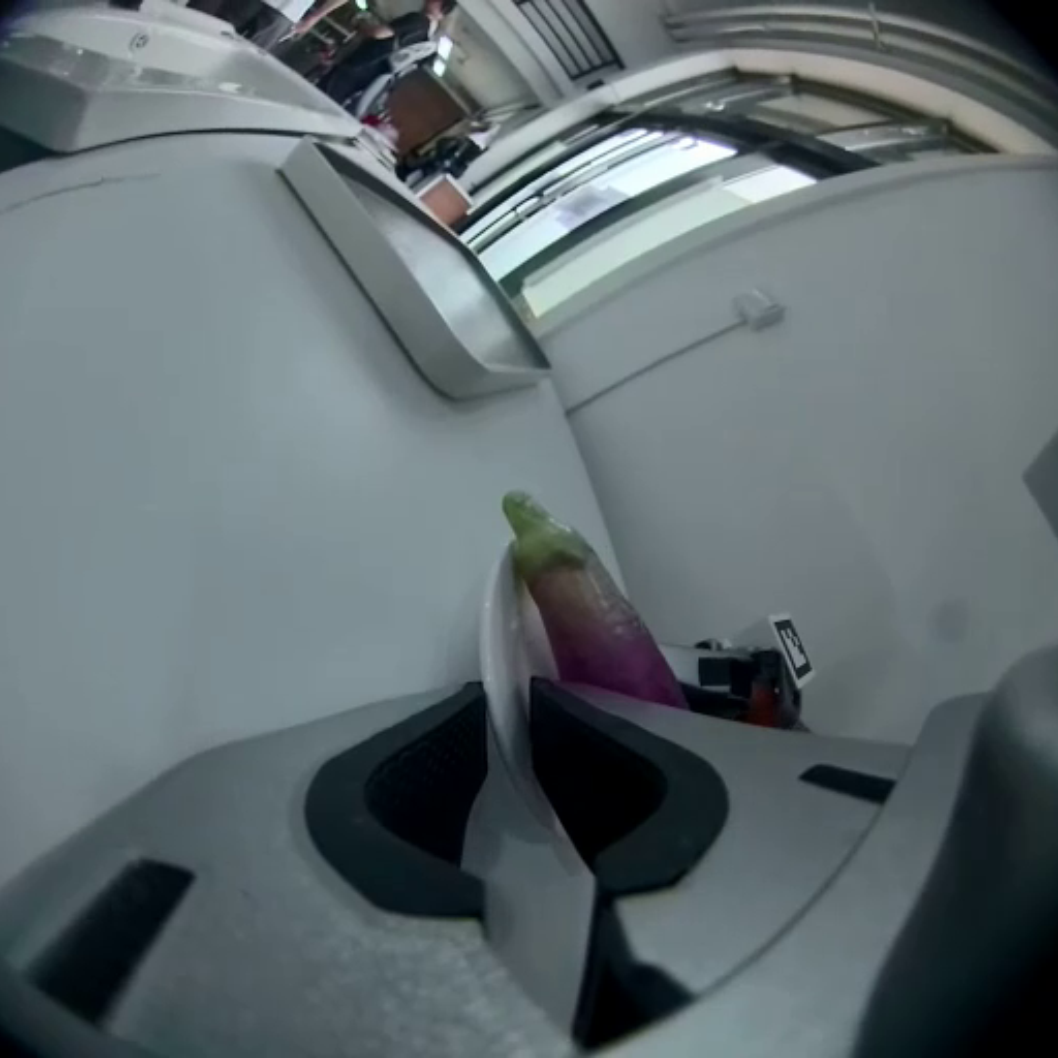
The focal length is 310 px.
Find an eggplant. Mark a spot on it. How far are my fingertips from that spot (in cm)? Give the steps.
Where the fingertips would meet: pixel (518, 670), depth ~ 11.0 cm
Eggplant: pixel (594, 616), depth ~ 11.6 cm
Forward = object depth - fingertip depth = 11.6 - 11.0 = 0.6 cm
Right of the fingertips ~ 3.0 cm
Down from the fingertips ~ -1.9 cm
Total distance = sqrt(forward**2 + right**2 + down**2) = sqrt(0.6**2 + 3.0**2 + (-1.9)**2) = 3.6 cm
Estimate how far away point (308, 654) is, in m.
0.091
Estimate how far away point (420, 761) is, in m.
0.067
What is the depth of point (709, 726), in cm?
6.5
